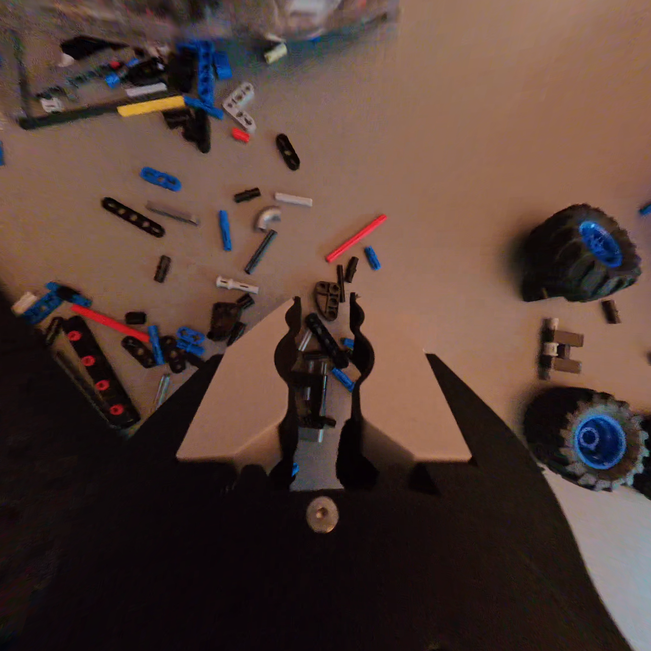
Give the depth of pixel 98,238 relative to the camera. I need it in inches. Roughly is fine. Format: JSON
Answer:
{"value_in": 7}
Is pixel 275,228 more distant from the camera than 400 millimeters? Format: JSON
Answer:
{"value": false}
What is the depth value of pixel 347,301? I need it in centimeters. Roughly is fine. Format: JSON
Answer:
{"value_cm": 18}
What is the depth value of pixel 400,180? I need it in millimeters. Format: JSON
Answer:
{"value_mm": 186}
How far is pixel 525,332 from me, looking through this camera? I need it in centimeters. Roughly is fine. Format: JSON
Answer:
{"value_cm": 18}
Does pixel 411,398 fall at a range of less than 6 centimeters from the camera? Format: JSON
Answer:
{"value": false}
